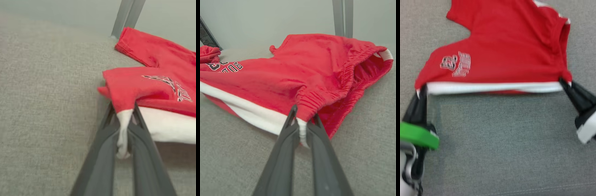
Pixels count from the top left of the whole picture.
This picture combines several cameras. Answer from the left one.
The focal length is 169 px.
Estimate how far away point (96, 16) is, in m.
0.576
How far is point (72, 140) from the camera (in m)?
0.146
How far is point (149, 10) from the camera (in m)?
0.585
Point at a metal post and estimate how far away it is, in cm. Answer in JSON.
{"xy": [133, 3], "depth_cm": 56.5}
